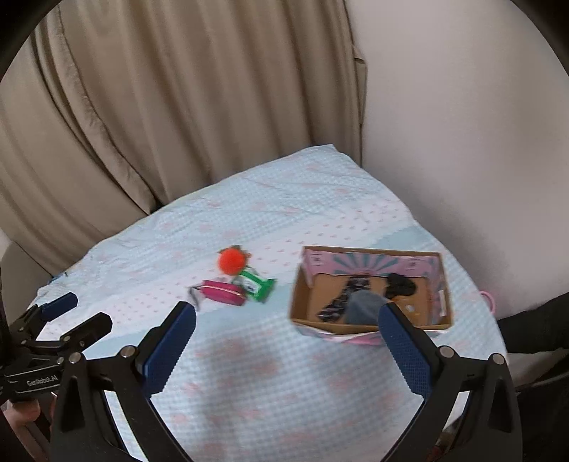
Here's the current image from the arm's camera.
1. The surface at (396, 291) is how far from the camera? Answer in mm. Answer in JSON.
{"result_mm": 425}
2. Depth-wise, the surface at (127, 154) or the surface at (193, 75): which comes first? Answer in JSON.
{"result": "surface at (193, 75)"}
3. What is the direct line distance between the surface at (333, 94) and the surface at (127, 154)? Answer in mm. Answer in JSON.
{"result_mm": 946}
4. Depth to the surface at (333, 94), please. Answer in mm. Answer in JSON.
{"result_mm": 792}
